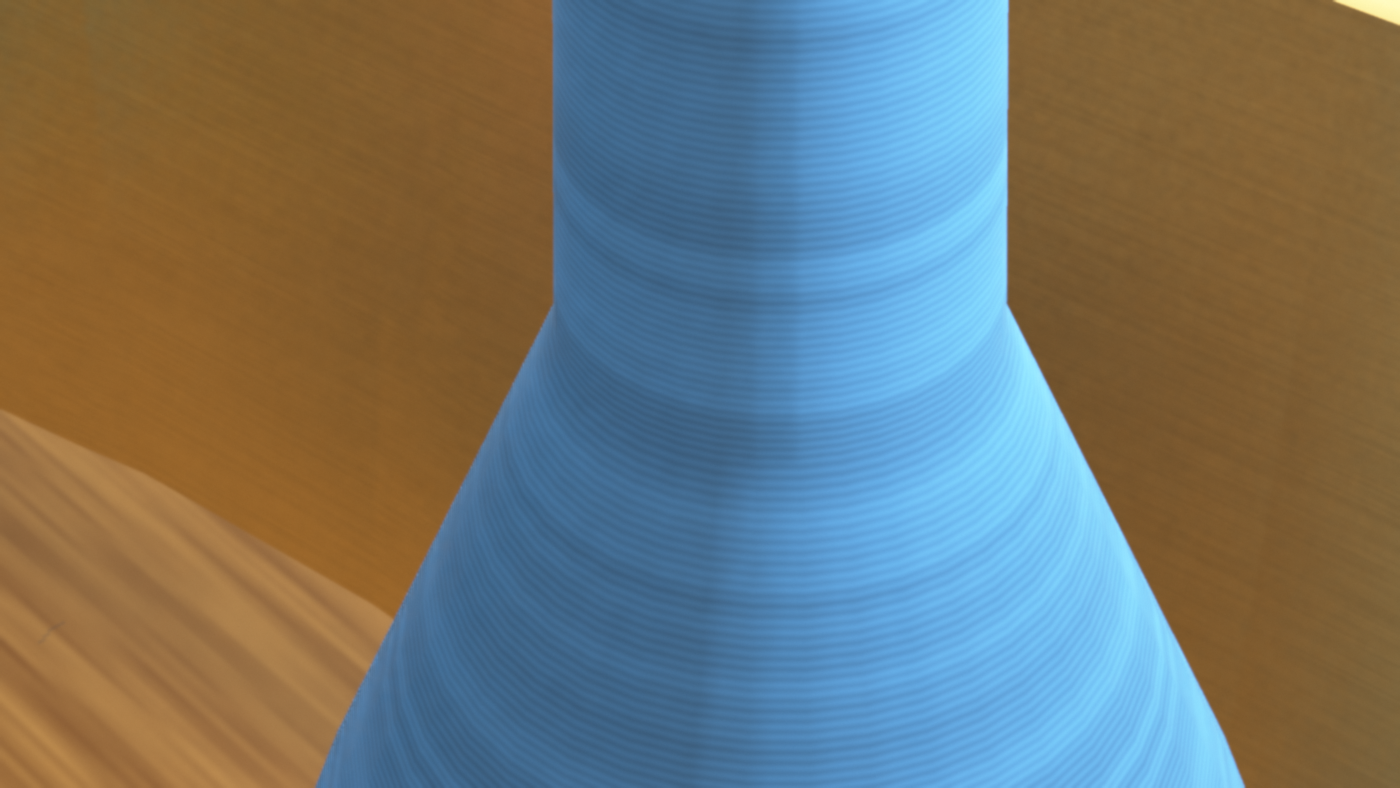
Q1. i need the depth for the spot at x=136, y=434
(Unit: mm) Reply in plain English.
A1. The depth of the spot at x=136, y=434 is 517 millimetres.

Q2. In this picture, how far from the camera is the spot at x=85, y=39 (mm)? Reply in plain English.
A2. Seen from the camera, the spot at x=85, y=39 lies at a depth of 473 millimetres.

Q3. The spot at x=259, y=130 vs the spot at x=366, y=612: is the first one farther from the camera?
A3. No.

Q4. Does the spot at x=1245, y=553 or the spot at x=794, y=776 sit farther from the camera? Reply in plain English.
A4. Of the spot at x=1245, y=553 and the spot at x=794, y=776, the camera is farther from the spot at x=1245, y=553.

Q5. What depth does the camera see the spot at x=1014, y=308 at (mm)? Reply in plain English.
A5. Looking through the camera, the spot at x=1014, y=308 is about 380 millimetres away.

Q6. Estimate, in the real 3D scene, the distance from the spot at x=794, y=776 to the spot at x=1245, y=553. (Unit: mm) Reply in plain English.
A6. distance from the spot at x=794, y=776 to the spot at x=1245, y=553 is roughly 157 millimetres

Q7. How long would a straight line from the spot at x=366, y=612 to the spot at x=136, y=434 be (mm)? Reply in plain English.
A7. From the spot at x=366, y=612 to the spot at x=136, y=434 it is 62 millimetres.

